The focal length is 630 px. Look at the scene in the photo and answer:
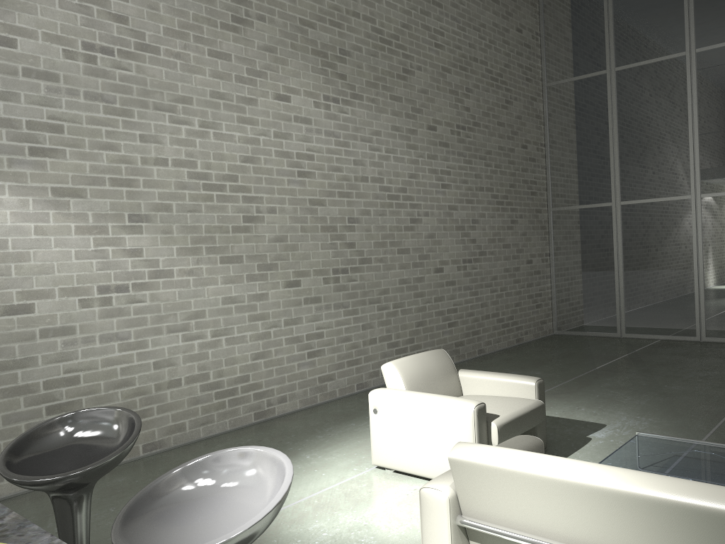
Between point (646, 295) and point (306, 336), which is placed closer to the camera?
point (306, 336)

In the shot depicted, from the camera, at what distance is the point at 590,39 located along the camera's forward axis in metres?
9.50

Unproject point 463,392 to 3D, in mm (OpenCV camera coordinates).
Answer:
(747, 894, 4649)

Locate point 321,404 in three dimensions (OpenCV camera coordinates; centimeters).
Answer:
(-40, 130, 616)

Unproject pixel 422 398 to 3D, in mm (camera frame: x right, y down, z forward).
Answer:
(375, 791, 3931)

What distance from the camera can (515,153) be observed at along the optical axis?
9.31 metres

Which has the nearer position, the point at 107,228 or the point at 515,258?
the point at 107,228

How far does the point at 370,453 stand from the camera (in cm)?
457

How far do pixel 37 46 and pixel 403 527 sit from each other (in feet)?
12.7

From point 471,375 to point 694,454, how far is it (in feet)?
5.13

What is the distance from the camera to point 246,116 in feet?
18.3

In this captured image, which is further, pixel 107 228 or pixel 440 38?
pixel 440 38

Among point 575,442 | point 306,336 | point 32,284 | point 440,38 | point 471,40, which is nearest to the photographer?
point 32,284

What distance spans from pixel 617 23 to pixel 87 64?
25.4 feet

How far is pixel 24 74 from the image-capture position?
13.7ft

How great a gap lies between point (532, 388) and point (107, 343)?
304 cm

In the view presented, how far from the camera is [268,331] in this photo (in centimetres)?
571

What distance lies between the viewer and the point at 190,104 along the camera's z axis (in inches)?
202

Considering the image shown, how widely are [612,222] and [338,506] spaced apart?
727 centimetres

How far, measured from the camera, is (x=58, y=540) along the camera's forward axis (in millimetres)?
1093

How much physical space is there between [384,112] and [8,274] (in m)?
4.28

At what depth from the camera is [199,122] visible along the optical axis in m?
5.20

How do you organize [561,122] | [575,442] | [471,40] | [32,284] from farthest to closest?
1. [561,122]
2. [471,40]
3. [575,442]
4. [32,284]
